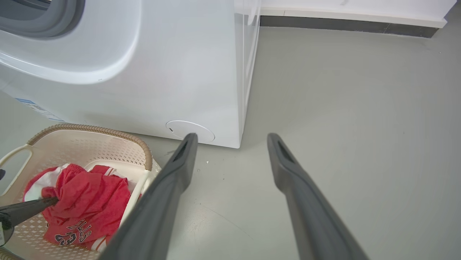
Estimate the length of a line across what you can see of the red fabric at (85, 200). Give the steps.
Actual size ≈ 14.7 cm
Edges: (82, 245), (87, 172)
Size in pixels = sqrt((87 - 82)^2 + (245 - 172)^2) = 73 px
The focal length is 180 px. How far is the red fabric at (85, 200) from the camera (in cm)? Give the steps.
Distance = focal length * actual size / size in pixels = 180 * 14.7 / 73 = 36.2 cm
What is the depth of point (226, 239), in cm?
37.6
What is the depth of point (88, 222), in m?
0.34
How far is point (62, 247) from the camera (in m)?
0.33
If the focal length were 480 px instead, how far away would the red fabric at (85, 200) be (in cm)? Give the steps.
Distance = focal length * actual size / size in pixels = 480 * 14.7 / 73 = 96.7 cm
